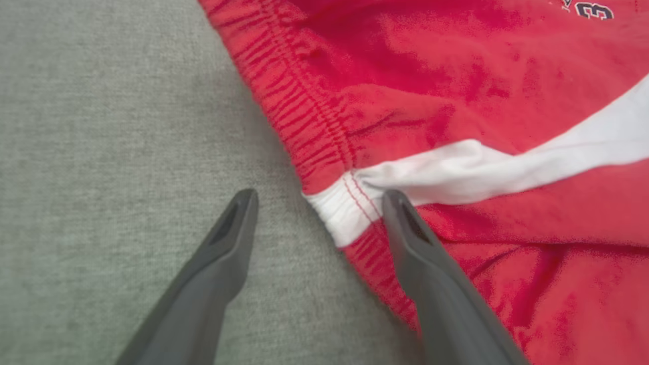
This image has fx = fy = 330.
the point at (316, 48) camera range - 10.7 cm
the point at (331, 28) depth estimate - 10.9 cm
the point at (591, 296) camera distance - 10.1 cm
